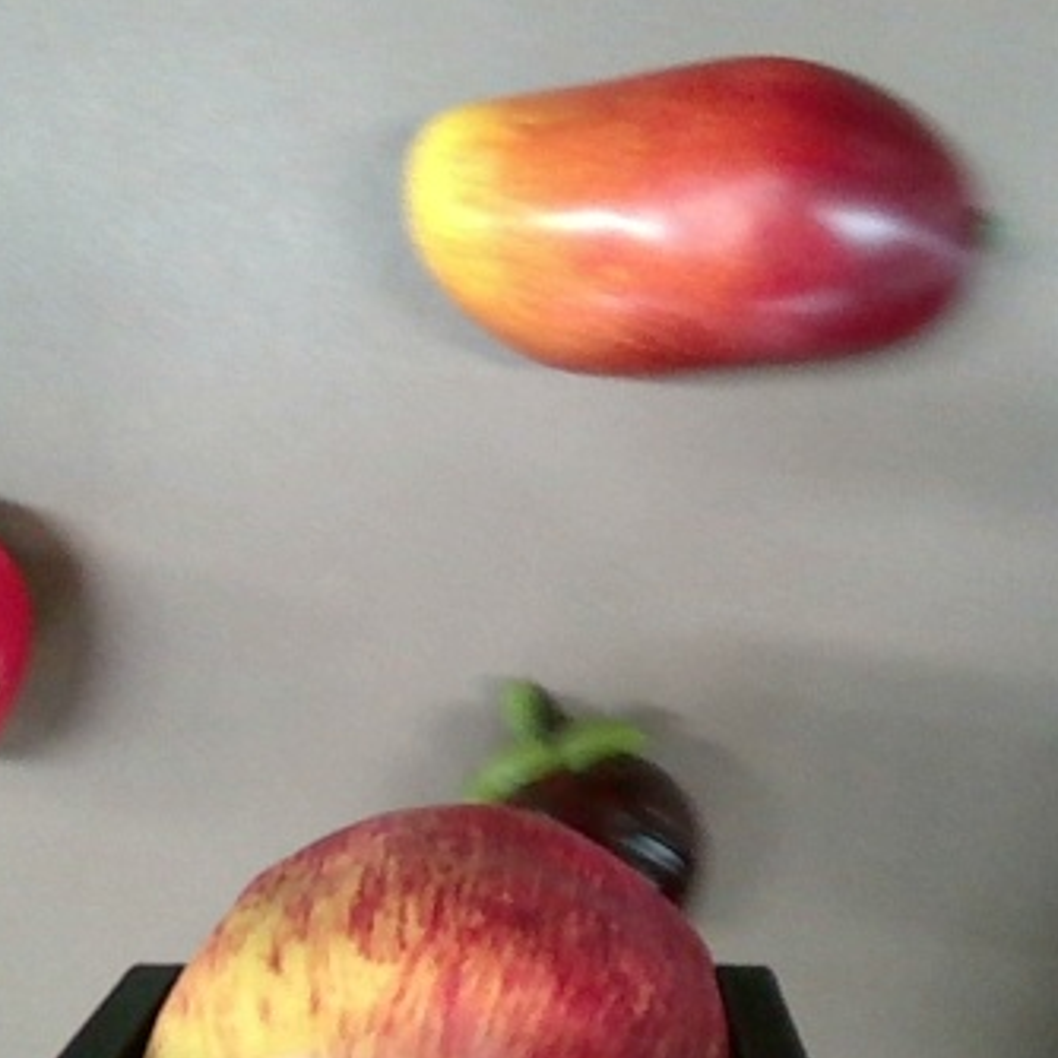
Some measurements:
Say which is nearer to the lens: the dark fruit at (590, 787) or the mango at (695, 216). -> The mango.
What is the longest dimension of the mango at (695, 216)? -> 11.8 centimeters.
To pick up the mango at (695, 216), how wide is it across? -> 6.1 centimeters.
